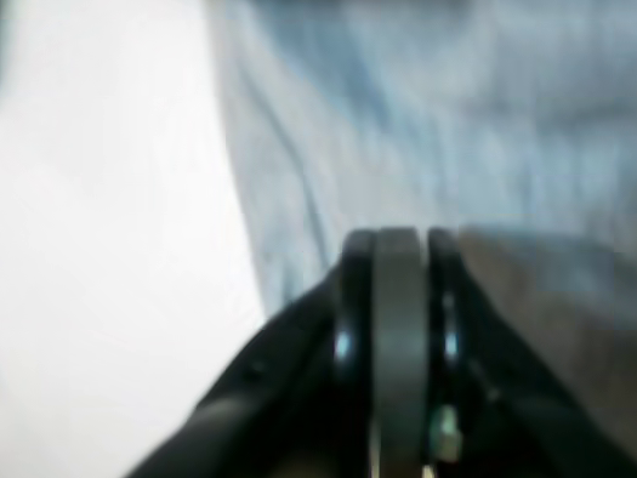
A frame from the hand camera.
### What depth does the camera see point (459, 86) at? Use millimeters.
119mm

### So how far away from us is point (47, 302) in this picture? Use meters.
0.264m

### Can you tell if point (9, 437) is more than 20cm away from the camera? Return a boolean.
true

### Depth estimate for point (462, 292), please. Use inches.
3.9in

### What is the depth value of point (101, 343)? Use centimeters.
24.6cm

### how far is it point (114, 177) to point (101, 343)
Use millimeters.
73mm

